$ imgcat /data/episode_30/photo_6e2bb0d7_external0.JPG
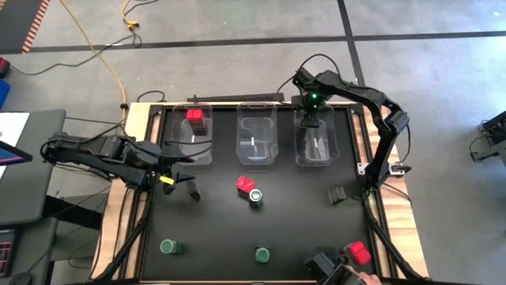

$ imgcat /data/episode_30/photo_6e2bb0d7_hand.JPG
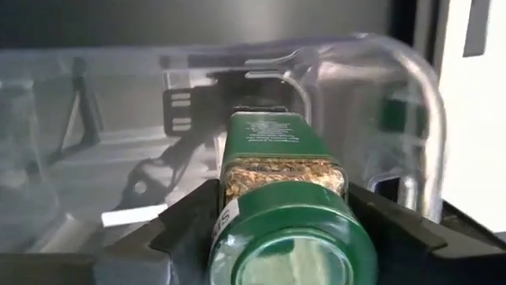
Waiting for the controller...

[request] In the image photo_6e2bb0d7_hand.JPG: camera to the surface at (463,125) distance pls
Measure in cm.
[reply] The distance from the camera to the surface at (463,125) is 21.5 centimeters.
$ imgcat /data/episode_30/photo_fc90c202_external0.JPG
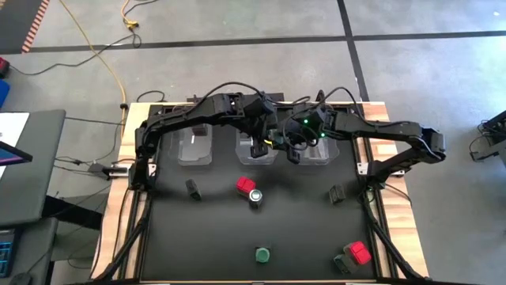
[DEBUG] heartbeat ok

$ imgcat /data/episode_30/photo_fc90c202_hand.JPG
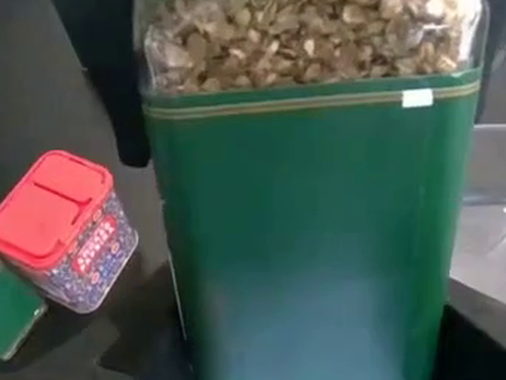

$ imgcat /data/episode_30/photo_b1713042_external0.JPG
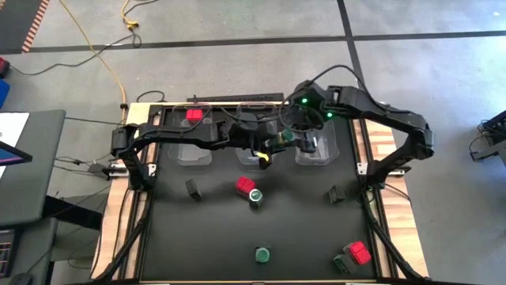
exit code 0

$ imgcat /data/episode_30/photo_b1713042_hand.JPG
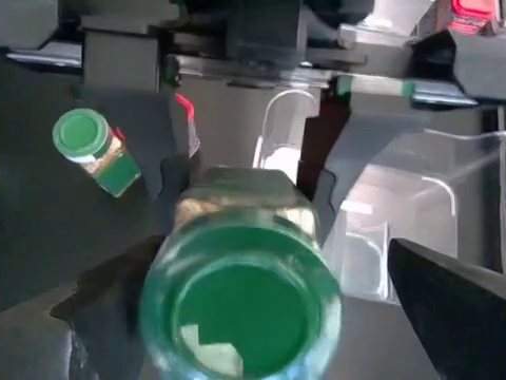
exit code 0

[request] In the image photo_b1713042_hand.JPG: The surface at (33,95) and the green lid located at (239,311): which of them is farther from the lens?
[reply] Looking at the surface at (33,95) and the green lid located at (239,311), the one further back is the surface at (33,95).
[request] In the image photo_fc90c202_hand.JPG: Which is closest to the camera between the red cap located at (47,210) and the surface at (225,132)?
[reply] Comparing the red cap located at (47,210) and the surface at (225,132), the smaller distance from the camera belongs to the surface at (225,132).
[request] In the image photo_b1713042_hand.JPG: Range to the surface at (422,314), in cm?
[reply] The surface at (422,314) lies at roughly 8.8 centimeters from the camera.
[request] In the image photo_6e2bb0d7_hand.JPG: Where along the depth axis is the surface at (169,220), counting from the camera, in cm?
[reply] The camera depth at the surface at (169,220) is 7.1 centimeters.
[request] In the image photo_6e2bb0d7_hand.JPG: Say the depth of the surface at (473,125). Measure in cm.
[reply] The distance from the camera to the surface at (473,125) comes out to 21.6 centimeters.
